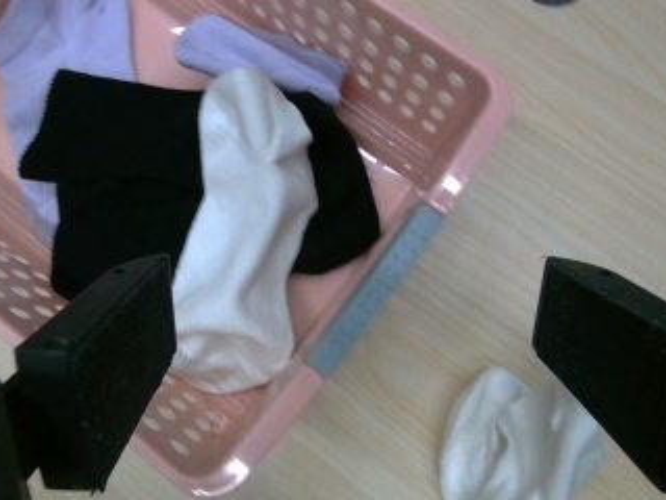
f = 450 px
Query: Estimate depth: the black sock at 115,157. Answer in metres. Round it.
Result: 0.24 metres
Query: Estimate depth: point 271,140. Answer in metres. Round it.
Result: 0.22 metres
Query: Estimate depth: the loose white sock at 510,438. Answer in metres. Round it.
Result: 0.25 metres
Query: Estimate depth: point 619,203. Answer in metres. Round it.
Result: 0.27 metres
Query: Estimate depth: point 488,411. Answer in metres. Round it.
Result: 0.26 metres
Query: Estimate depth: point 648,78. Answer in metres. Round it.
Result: 0.29 metres
